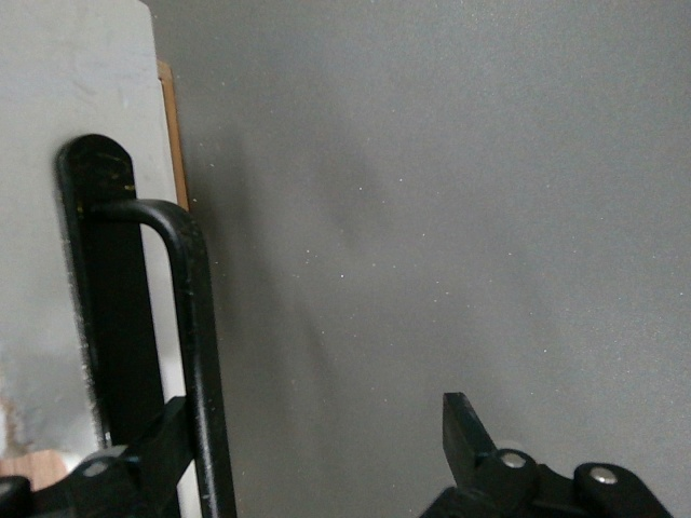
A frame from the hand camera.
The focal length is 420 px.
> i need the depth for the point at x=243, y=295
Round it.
31 cm
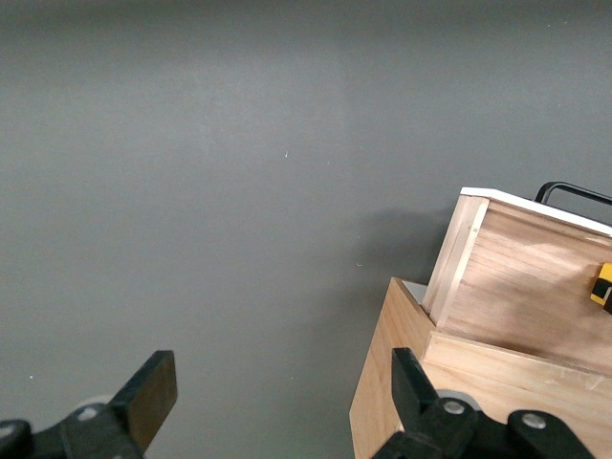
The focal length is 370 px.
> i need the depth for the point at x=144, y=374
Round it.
13 cm
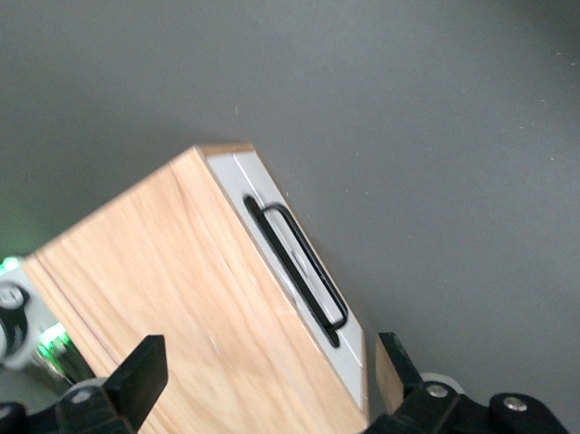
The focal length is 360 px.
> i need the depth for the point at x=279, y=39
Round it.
51 cm
